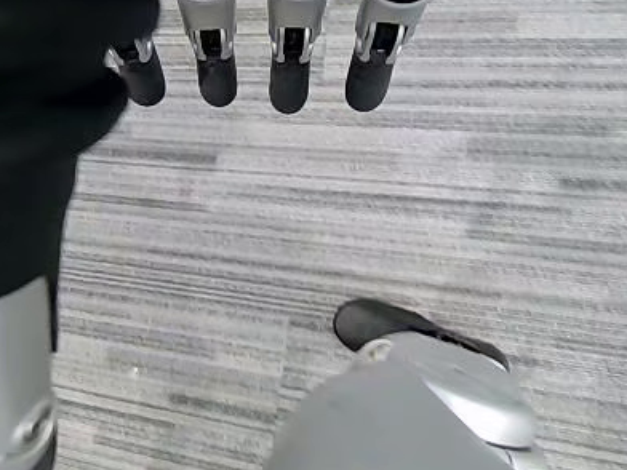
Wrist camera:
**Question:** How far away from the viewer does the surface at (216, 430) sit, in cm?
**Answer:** 59.9 centimetres

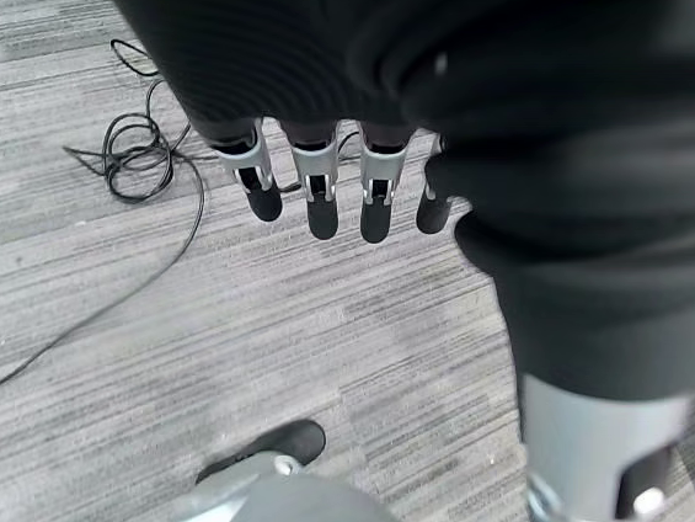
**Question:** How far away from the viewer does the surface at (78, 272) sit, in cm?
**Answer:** 58.1 centimetres

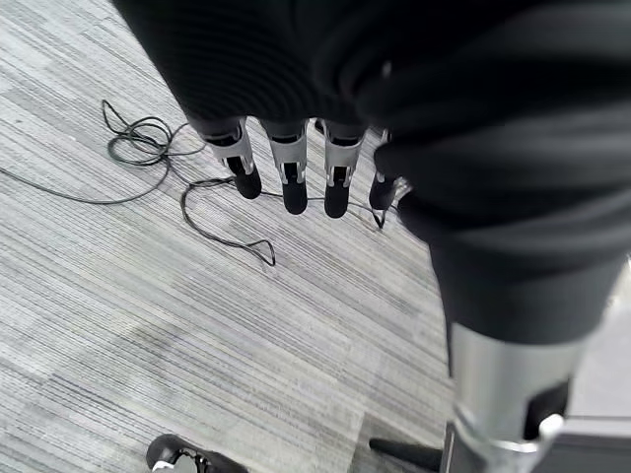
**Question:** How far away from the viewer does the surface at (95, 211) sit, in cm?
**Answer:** 58.4 centimetres

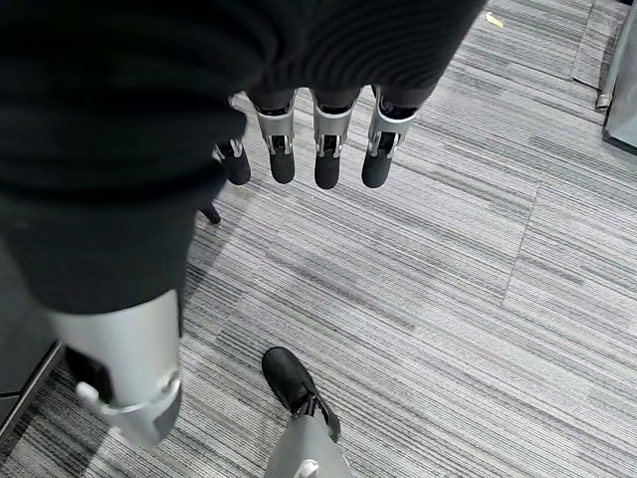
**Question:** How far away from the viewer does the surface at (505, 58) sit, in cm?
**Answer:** 78.1 centimetres

